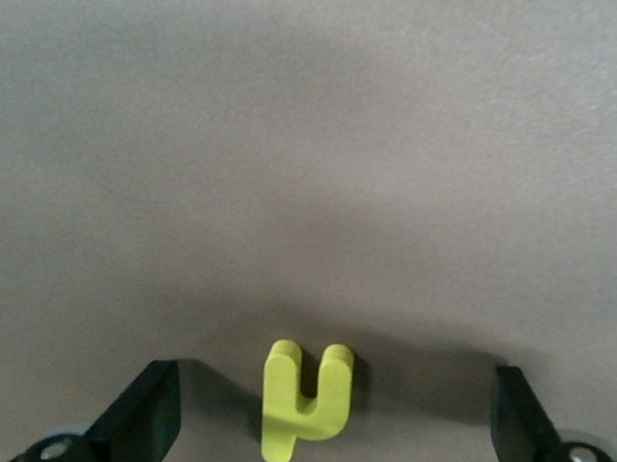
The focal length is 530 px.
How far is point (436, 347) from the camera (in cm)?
14.4
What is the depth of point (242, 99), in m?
0.13
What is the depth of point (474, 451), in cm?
15.0
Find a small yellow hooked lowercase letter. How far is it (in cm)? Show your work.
Pixel: (293, 417)
Edge pixels: (263, 402), (349, 405)
Span in the image = √((349 - 263)² + (405 - 402)²) = 86 px
Physical span ≈ 2.3 cm
Depth = focal length × physical span / span in the image = 530 × 2.3 / 86 = 14.2 cm
